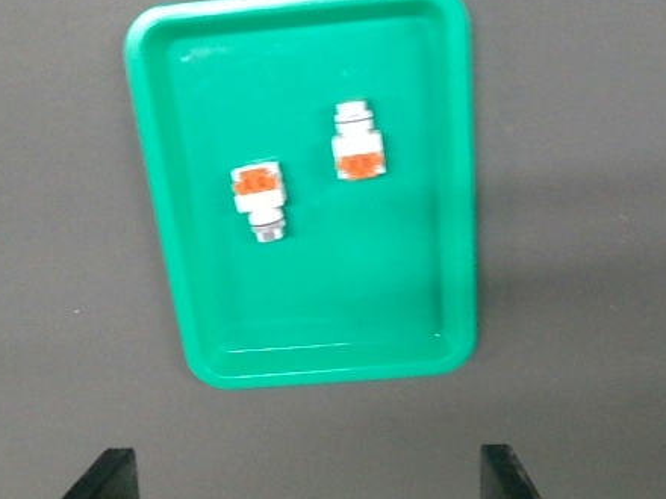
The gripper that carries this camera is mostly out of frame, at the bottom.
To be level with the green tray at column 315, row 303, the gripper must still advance 38 cm.
